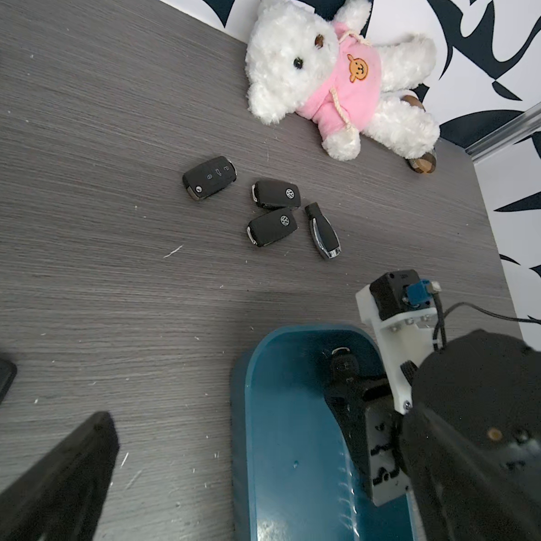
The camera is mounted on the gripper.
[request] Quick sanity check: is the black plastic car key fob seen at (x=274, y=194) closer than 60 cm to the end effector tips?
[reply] yes
